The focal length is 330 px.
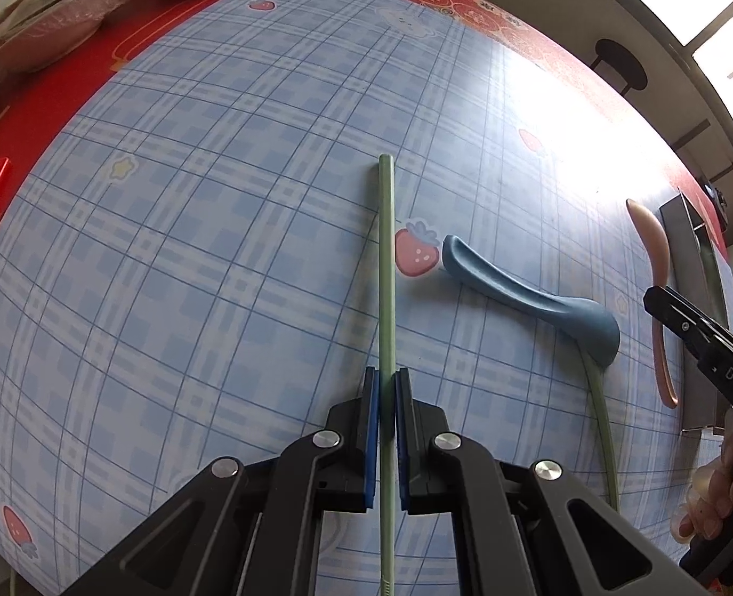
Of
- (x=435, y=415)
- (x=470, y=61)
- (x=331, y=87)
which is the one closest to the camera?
(x=435, y=415)

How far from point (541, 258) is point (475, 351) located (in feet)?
0.259

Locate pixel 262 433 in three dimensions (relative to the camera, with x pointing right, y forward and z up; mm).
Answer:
(-40, 114, -52)

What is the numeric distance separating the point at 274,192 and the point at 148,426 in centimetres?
11.7

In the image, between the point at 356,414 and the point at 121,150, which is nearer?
the point at 356,414

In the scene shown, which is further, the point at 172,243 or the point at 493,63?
the point at 493,63

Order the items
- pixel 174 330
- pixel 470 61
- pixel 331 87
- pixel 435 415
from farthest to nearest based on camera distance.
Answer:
pixel 470 61
pixel 331 87
pixel 174 330
pixel 435 415

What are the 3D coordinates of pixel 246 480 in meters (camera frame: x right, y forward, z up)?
(-0.030, 0.068, -0.045)

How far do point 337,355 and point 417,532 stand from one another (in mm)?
87

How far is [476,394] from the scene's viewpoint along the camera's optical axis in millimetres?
141

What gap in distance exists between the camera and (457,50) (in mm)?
236

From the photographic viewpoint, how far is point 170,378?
4.33 inches

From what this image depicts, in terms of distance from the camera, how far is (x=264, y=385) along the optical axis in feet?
0.393

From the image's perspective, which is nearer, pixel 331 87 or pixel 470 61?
pixel 331 87

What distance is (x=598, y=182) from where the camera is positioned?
0.758 feet

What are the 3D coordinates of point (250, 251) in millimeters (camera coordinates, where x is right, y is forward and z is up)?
(-50, 134, 20)

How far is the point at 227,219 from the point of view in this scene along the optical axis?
13.5 cm

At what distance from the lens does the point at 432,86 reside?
0.203 m

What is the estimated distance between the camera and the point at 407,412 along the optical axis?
92 millimetres

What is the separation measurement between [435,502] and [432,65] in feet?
0.922

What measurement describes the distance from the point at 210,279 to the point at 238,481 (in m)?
0.088

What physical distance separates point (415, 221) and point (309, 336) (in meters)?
0.078

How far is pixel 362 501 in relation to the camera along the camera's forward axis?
0.214 ft
